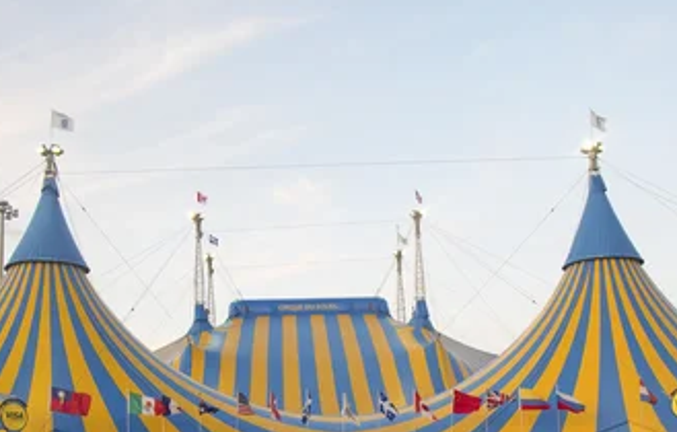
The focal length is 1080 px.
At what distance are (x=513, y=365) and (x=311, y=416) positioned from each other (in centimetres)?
560

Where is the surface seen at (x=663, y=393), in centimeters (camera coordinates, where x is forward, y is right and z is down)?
(2598, 791, 433)

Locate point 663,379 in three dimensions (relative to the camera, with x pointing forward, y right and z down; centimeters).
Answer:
(2636, 802, 403)

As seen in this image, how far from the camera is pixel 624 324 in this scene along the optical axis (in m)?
27.8

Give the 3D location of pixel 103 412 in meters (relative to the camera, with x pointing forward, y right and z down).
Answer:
(25.79, -5.62, 4.71)

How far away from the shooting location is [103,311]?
93.6 ft

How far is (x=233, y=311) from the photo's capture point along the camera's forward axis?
36680mm

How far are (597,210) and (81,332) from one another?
14.5 meters

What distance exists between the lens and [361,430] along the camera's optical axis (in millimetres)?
27019

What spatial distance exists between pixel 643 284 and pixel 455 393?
279 inches

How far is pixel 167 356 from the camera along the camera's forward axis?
3519 cm

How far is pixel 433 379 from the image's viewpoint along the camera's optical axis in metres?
33.5

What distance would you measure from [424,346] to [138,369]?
1067cm

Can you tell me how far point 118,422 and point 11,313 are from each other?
425 cm

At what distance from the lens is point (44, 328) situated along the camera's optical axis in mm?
27078

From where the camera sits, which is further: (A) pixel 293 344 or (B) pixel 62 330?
(A) pixel 293 344

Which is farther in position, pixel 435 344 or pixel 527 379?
pixel 435 344

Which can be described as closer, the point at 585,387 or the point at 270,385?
the point at 585,387

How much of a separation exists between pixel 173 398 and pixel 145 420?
106 centimetres

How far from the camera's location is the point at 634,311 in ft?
92.4

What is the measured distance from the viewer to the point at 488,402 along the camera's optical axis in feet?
84.7
